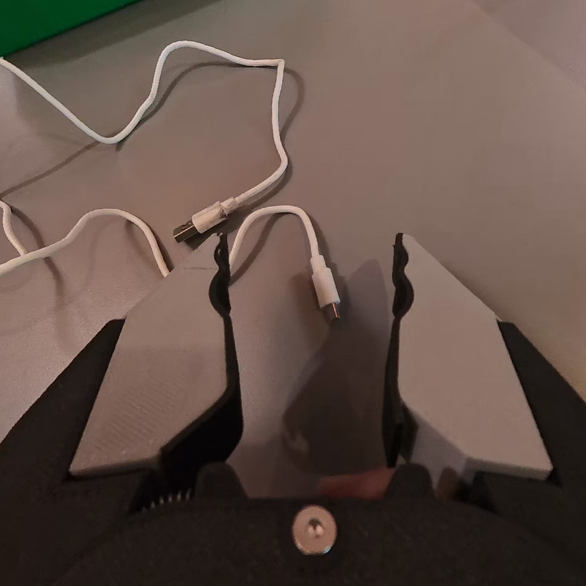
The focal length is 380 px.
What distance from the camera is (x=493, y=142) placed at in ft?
0.599

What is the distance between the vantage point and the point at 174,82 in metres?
0.243

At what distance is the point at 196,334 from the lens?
0.291 feet

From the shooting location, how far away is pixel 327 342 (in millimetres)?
166

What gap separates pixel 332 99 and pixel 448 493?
20.8cm

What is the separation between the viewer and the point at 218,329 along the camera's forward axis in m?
0.090

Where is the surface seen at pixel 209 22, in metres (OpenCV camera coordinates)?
(-0.059, -0.192, 0.258)

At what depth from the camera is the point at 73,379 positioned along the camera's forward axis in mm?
79

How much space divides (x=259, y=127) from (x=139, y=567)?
0.695ft

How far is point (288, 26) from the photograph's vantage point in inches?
9.49

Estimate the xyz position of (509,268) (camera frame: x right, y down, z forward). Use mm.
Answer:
(96, -11, 160)

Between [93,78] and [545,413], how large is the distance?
12.43 inches

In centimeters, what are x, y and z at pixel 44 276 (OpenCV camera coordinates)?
(-13.2, -1.0, 20.9)

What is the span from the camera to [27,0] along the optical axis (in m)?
0.254

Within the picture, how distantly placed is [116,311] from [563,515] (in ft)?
0.619

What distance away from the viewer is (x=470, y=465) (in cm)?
6.2
